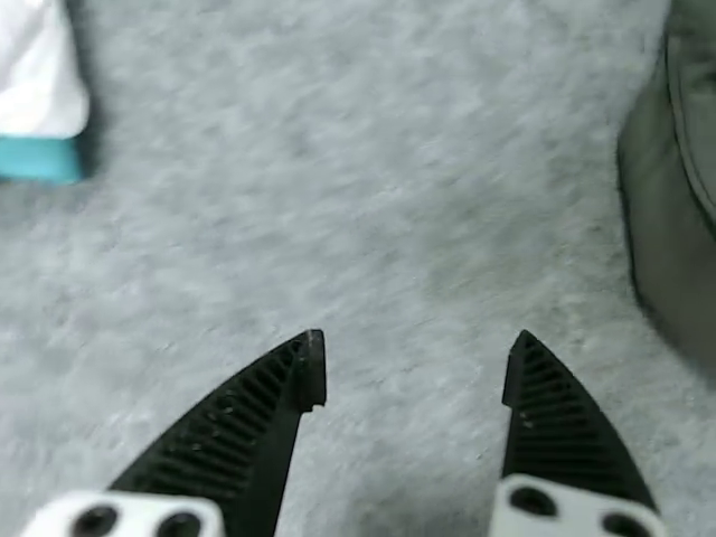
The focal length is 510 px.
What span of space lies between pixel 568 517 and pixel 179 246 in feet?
0.53

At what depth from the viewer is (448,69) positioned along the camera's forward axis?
0.609 feet

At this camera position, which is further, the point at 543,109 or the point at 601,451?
the point at 543,109

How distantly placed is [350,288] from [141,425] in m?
0.10

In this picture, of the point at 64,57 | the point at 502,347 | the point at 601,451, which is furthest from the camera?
the point at 502,347

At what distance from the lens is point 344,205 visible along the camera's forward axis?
7.58 inches

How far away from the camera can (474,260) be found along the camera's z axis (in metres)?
0.20

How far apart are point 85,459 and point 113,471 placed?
0.48 inches

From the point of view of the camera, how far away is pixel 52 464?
20.5 centimetres

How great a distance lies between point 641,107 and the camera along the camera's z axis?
18.1 centimetres

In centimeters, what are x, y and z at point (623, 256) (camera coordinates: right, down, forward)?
(10.6, -0.2, 19.5)

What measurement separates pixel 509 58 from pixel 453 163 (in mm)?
42

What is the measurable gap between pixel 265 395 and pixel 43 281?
139 millimetres

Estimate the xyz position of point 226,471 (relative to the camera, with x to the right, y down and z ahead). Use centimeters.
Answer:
(-1.9, 3.4, 8.3)

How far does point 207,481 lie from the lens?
0.08 m

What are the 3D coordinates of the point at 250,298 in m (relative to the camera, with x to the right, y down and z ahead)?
(-0.037, 0.014, 0.196)

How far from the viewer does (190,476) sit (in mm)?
82

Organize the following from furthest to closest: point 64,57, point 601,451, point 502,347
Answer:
point 502,347 > point 64,57 > point 601,451

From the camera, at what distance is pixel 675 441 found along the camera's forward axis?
0.20m

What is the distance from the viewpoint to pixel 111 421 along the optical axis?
0.20 m

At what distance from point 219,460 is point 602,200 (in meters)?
0.17

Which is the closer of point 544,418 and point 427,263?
point 544,418

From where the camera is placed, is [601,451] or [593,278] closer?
[601,451]
